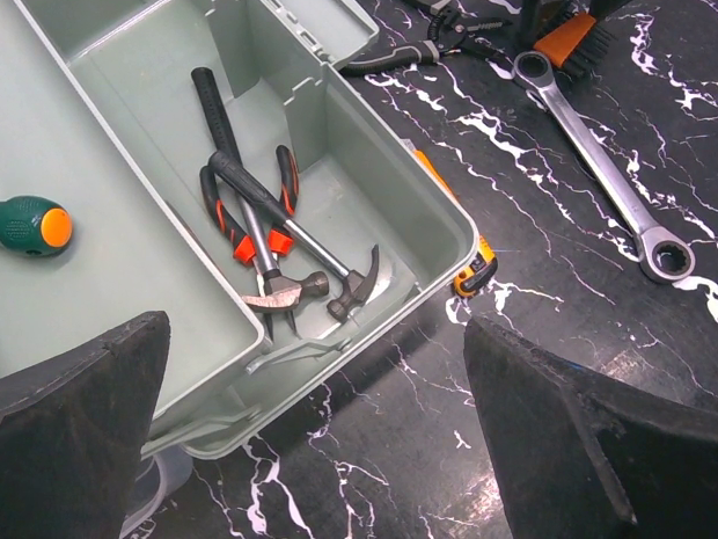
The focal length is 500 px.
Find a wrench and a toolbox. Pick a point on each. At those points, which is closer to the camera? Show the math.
Wrench: at (667, 260), depth ≈ 39.2 cm
Toolbox: at (19, 92), depth ≈ 33.1 cm
Depths: 33.1 < 39.2
Answer: toolbox
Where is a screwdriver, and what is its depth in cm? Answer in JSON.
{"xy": [22, 223], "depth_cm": 27.5}
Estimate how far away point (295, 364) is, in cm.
34.8
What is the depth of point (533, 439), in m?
0.102
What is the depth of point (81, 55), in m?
0.488
